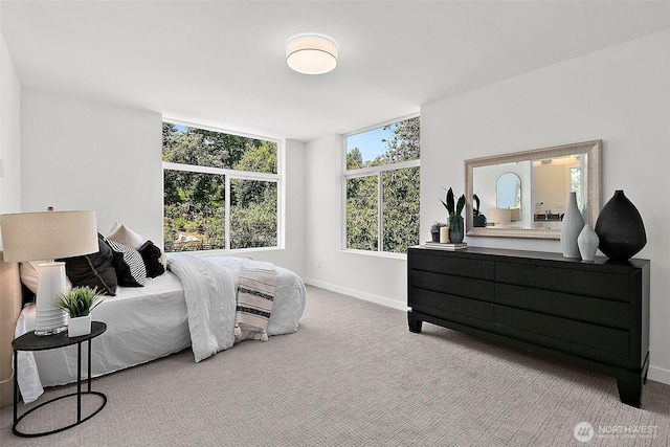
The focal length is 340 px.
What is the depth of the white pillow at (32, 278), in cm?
230.7
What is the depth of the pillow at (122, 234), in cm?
340.0
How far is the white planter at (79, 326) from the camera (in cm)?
192.6
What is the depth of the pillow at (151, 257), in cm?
318.6
